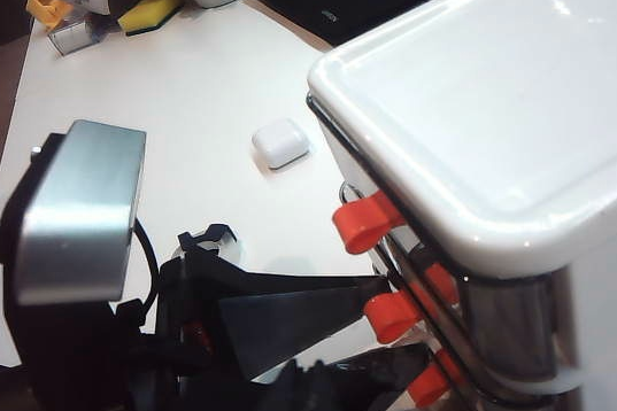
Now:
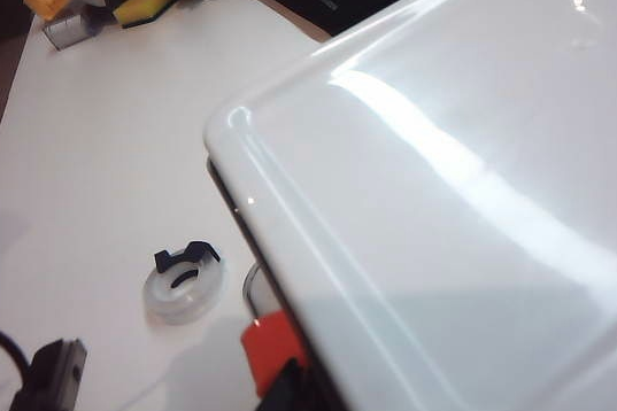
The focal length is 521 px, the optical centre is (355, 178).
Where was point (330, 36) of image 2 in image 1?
[330, 45]
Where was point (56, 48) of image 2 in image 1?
[61, 54]
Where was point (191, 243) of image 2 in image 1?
[211, 226]
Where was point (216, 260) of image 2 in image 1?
[234, 240]
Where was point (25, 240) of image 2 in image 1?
hidden
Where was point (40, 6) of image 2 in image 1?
[43, 13]
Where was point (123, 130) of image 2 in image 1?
[134, 129]
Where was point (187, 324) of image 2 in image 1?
hidden
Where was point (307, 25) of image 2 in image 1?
[307, 35]
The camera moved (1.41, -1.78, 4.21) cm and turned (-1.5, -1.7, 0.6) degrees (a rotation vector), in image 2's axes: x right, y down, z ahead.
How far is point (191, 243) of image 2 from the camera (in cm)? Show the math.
Same point in image 1: (211, 226)
Lens distortion: small
With the camera's turn undone = (211, 226) rotated by (1.5, 1.7, -0.6) degrees = (228, 213)
Shift in x = 228 - 191 = 37 px
Pixels from centre = 228 - 355 = -127 px
Depth = (focal length × move right - pixels from centre × move ahead) / shift = (521 × 1.41 - (-127) × 4.21) / 37 = (734.61 - (-534.67)) / 37 = 1269.28 / 37 = 34.3 cm
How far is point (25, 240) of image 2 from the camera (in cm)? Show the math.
Same point in image 1: hidden, so can't triangulate
Depth ≈ 45.7 cm
